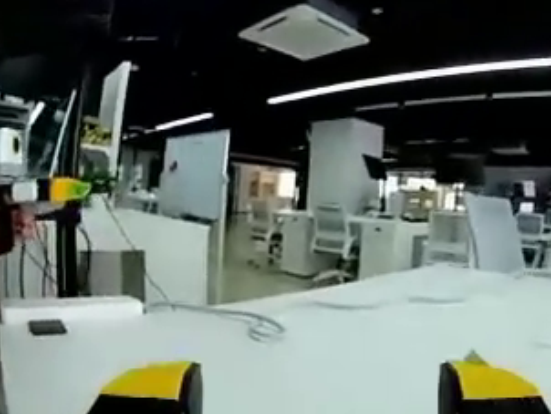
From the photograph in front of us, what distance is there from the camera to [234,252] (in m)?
5.573

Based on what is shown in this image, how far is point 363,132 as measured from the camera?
5.517 metres

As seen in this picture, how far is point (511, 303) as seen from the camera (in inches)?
26.48

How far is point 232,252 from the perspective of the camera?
5.592 metres

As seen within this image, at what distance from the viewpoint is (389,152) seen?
5.845m

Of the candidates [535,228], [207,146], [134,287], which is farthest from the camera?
[535,228]

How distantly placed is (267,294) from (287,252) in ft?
3.406

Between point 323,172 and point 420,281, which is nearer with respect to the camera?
point 420,281

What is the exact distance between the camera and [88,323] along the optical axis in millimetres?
472

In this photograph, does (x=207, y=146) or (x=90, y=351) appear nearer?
(x=90, y=351)

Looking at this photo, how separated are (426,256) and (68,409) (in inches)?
143.26

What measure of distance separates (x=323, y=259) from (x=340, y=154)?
1.754 m

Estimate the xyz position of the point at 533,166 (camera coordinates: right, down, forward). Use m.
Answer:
(3.945, -0.595, 4.935)

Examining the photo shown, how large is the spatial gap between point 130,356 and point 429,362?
0.355 m

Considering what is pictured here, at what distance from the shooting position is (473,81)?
456.3cm

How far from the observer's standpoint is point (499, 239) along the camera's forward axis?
1.385 meters

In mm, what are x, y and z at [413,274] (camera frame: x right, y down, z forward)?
(371, 187, 989)
